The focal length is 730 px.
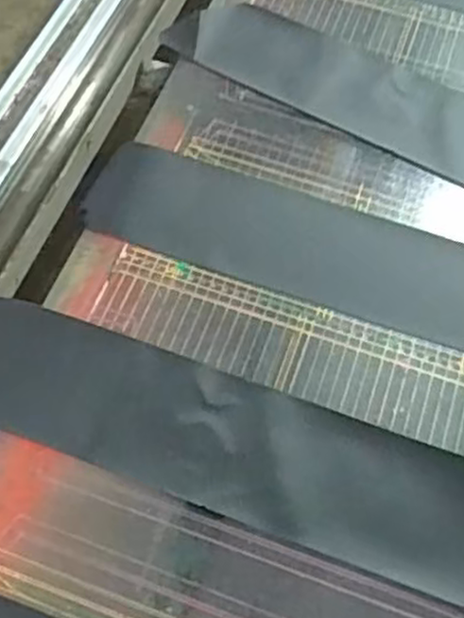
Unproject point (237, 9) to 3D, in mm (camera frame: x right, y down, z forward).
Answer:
(5, -285, 717)

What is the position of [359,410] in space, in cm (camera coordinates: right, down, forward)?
(9.4, 7.6, 54.3)

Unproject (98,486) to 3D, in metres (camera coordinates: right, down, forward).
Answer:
(-0.094, 0.126, 0.508)

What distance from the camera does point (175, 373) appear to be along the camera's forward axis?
1.795 ft

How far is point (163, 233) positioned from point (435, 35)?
33.1 cm

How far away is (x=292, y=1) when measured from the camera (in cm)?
72.7

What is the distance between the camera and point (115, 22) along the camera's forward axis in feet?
2.247

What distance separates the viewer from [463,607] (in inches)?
18.77

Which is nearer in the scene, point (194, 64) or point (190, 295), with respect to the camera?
point (190, 295)

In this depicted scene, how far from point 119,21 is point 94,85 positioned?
0.064 metres

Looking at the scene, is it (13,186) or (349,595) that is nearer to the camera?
(349,595)

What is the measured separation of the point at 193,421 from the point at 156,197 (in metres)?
0.205

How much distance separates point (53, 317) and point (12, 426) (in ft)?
0.305

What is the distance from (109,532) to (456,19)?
57.2 centimetres

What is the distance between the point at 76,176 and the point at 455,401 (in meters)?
0.372

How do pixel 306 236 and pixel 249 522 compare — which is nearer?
pixel 249 522

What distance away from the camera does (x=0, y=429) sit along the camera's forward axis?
0.524 meters

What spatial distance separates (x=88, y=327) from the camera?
0.568 meters

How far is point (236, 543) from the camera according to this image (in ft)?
1.627

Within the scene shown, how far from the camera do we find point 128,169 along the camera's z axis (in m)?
0.634

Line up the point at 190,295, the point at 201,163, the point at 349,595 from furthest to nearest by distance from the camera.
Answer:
the point at 201,163 → the point at 190,295 → the point at 349,595

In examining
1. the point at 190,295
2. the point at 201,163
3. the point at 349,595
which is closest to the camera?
the point at 349,595

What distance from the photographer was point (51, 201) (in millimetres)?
624
